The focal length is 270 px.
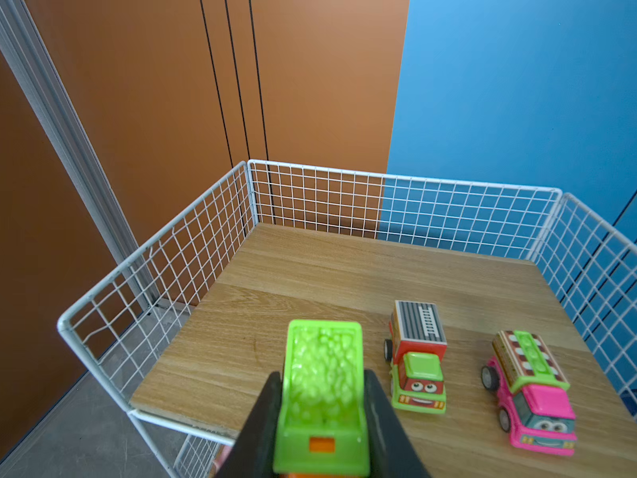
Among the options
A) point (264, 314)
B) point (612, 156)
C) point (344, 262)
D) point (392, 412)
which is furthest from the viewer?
point (612, 156)

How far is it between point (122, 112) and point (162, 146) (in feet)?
0.278

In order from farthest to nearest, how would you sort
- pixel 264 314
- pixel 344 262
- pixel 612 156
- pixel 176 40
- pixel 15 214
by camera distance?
pixel 15 214 > pixel 176 40 > pixel 612 156 > pixel 344 262 > pixel 264 314

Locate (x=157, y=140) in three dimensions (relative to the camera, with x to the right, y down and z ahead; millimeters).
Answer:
(-300, -174, 500)

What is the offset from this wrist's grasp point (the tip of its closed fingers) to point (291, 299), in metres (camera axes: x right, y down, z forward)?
(-0.022, -0.002, 0.126)

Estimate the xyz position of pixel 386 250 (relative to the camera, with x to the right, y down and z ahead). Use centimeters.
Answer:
(6.9, 1.0, 27.2)

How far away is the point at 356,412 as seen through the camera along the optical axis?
7.8 cm

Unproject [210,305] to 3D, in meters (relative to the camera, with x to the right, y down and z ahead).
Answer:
(-0.086, 0.049, 0.217)

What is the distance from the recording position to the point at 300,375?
8.4 cm

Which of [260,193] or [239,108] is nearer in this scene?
[239,108]

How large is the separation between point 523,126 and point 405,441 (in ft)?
1.331

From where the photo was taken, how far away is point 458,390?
0.547ft

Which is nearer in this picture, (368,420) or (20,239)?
(368,420)

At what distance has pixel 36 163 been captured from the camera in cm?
49.9

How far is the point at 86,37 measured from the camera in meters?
0.426

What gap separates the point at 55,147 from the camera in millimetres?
520

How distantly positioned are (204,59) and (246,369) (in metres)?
0.417

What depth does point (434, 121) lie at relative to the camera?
14.16 inches

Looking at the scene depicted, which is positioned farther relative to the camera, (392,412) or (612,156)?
(612,156)

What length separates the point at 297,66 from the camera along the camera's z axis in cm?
36.8

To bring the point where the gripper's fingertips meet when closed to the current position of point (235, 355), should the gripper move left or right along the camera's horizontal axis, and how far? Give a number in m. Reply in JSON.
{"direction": "left", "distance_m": 0.056}

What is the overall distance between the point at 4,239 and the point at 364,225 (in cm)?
63.0

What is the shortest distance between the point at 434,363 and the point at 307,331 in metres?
0.095

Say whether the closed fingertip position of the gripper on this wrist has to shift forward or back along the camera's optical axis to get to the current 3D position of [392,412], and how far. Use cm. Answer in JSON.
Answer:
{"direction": "back", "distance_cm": 2.3}

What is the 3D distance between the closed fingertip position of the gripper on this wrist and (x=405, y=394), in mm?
79

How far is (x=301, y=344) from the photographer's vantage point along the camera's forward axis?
89mm

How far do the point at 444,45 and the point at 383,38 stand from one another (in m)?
0.073
